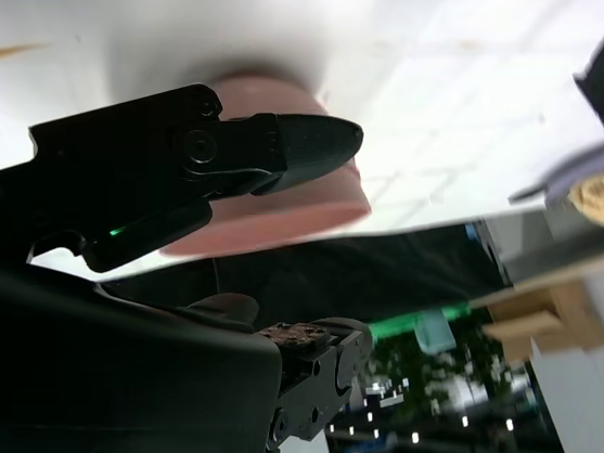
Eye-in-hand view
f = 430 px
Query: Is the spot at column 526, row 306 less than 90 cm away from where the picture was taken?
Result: No.
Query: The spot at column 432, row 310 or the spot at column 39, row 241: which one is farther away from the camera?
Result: spot at column 432, row 310
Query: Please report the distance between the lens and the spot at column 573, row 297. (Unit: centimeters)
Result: 191.7
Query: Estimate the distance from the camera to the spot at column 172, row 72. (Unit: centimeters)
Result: 22.8
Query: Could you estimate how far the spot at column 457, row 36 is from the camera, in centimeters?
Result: 26.3
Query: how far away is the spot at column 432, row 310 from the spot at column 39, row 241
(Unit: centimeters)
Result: 102.3
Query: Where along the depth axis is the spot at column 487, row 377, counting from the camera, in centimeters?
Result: 366.0
